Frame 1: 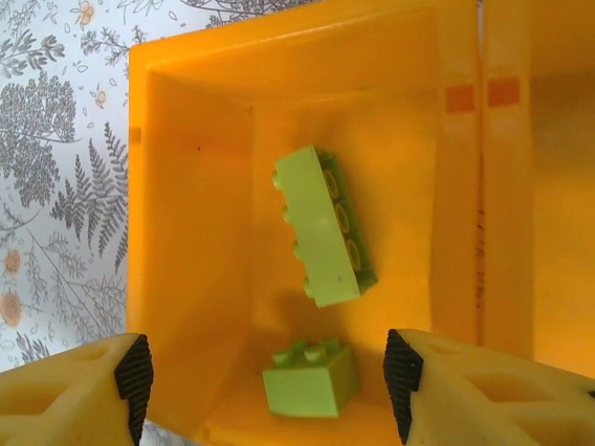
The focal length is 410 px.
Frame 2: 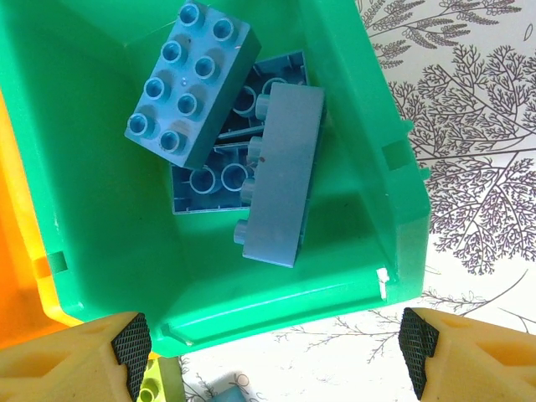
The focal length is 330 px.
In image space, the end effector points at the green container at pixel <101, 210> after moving up.
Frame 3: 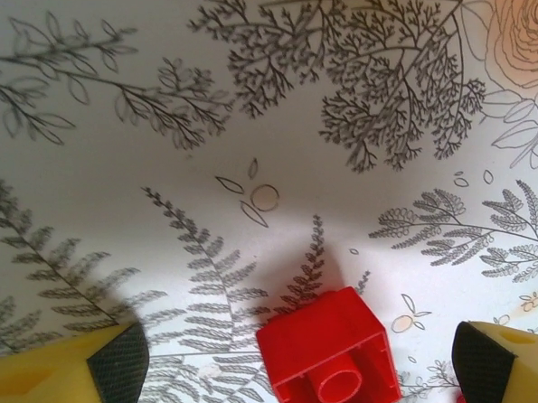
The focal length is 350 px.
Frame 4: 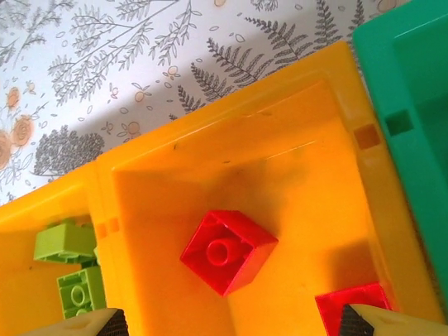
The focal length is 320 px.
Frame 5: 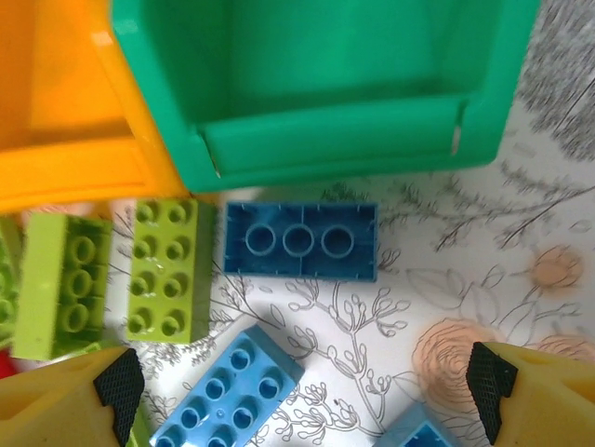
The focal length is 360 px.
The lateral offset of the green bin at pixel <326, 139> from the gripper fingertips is 0.9 centimeters to the right.
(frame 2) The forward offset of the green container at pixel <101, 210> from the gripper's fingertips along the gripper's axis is 4.6 centimeters.
